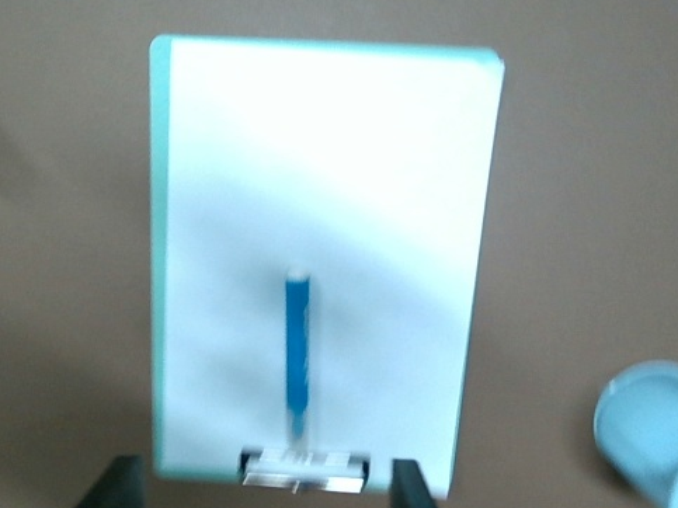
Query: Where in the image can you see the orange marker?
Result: Orange marker not found
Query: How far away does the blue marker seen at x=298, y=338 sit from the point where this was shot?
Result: 37.2cm
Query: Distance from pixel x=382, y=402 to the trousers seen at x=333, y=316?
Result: No trousers in view
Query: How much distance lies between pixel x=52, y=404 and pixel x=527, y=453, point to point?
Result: 35.2cm
